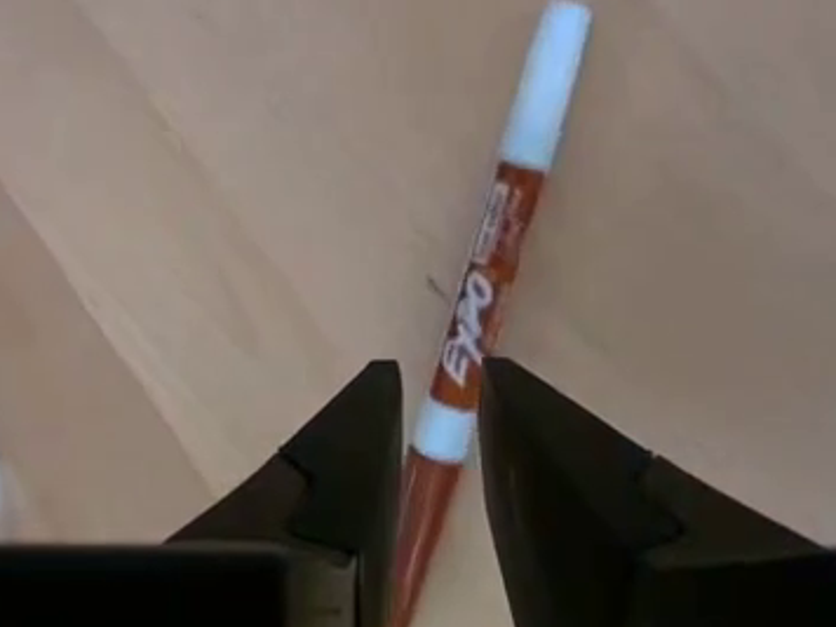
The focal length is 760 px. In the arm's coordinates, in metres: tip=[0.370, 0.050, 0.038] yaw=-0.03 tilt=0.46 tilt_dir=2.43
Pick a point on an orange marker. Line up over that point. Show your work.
Orange marker: at (484, 311)
Going straight down, the gripper lands at: (500, 349)
Gap right in the picture ~ -0.002 m
Gap up in the picture ~ 0.007 m
Picture right, in the arm's axes = (cos(yaw), sin(yaw)) = (cos(-0.03), sin(-0.03)) = (1.000, -0.030)
Picture up, in the arm's axes = (-sin(yaw), cos(yaw)) = (0.030, 1.000)
Move = gap right * picture right + gap up * picture up = -0.002 * (1.000, -0.030) + 0.007 * (0.030, 1.000) = (-0.002, 0.007) m
Goal = tip + move = (0.370, 0.050) + (-0.002, 0.007) = (0.368, 0.057) m
Distance to move = sqrt((-0.002)**2 + 0.007**2) = 0.007 m
Lined up already (within 0.02 m)? 0.007 < 0.02, so yes
